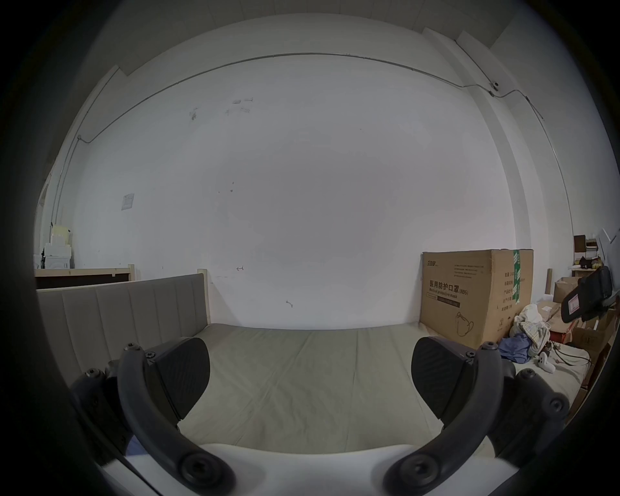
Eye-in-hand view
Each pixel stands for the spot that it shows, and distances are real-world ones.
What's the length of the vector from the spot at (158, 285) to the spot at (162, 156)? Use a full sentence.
The spot at (158, 285) and the spot at (162, 156) are 138 centimetres apart.

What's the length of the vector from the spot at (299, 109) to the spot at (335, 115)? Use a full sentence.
The spot at (299, 109) and the spot at (335, 115) are 30 centimetres apart.

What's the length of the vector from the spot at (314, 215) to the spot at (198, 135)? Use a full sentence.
The spot at (314, 215) and the spot at (198, 135) are 130 centimetres apart.

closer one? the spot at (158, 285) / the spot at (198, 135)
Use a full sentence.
Of the spot at (158, 285) and the spot at (198, 135), the lower depth value goes to the spot at (158, 285).

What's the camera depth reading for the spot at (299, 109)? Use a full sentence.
Seen from the camera, the spot at (299, 109) lies at a depth of 122 centimetres.

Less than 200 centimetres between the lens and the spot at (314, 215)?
Yes.

